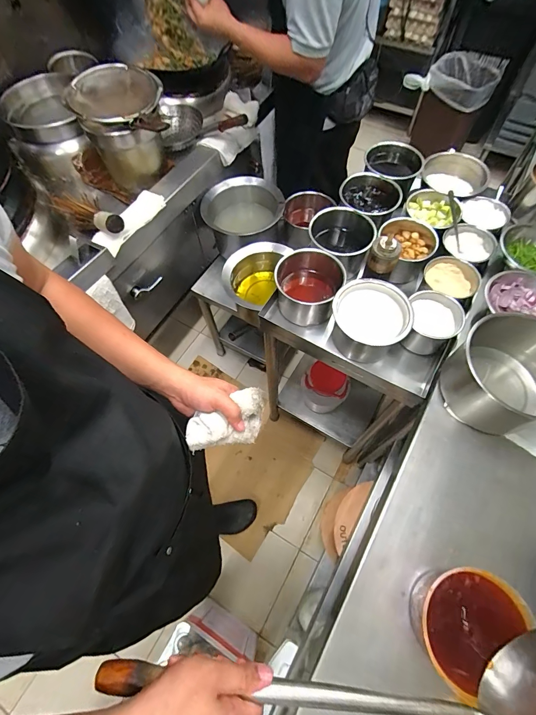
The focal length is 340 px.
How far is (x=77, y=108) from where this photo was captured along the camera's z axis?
87.4 centimetres

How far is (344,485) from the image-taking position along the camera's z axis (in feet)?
4.251

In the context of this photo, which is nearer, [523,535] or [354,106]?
[523,535]

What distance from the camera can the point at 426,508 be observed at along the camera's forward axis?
0.558 m

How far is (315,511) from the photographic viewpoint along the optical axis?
125.3 cm

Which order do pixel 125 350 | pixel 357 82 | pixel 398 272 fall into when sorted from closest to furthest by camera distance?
pixel 125 350 → pixel 398 272 → pixel 357 82

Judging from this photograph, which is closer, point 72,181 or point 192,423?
point 192,423

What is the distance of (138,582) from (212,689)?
0.402 ft

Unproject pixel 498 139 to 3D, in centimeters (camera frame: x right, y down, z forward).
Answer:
(130.4, -123.7, 190.0)

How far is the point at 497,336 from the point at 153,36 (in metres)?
1.368

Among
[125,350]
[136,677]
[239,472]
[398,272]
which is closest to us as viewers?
[136,677]

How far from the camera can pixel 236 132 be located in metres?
1.097

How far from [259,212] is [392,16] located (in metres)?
1.641

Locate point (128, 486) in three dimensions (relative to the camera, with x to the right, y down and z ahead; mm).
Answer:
(-123, 113, 296)

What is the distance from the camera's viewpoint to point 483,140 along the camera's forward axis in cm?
214.2

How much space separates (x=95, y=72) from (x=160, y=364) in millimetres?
941

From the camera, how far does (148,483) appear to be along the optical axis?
1.066 feet

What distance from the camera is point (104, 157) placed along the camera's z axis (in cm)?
94.0

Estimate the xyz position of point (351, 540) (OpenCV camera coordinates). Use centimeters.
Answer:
(21.7, 47.7, 87.4)

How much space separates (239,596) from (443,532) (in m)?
0.864

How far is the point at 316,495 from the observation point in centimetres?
127.3

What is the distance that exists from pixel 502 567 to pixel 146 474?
0.551 m

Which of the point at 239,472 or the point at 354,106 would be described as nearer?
the point at 354,106
